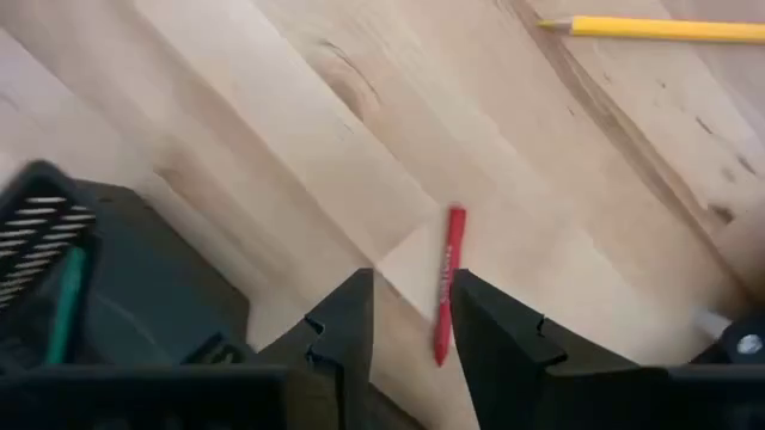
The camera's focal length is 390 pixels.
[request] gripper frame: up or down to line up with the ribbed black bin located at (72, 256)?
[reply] Down
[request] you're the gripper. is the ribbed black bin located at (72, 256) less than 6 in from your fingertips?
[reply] Nope
